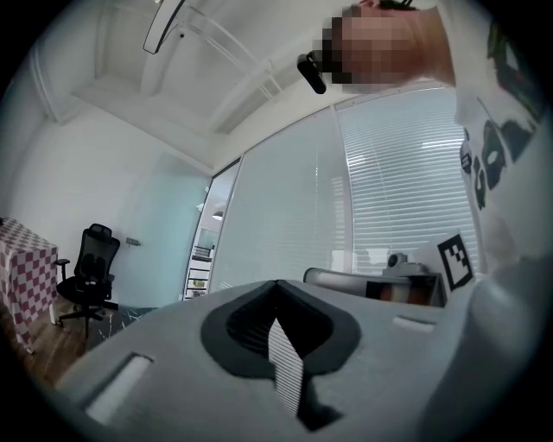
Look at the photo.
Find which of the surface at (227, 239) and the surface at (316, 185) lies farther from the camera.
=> The surface at (227, 239)
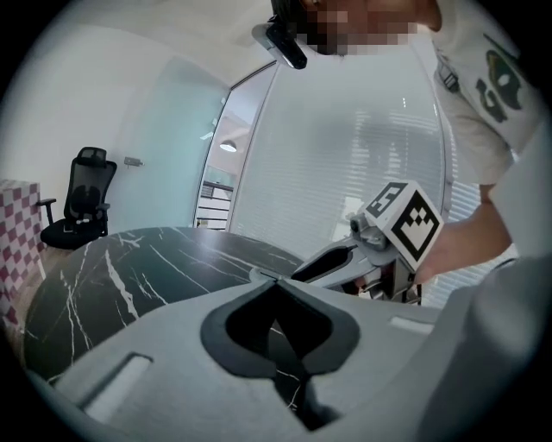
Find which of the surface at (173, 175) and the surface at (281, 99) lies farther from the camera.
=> The surface at (173, 175)
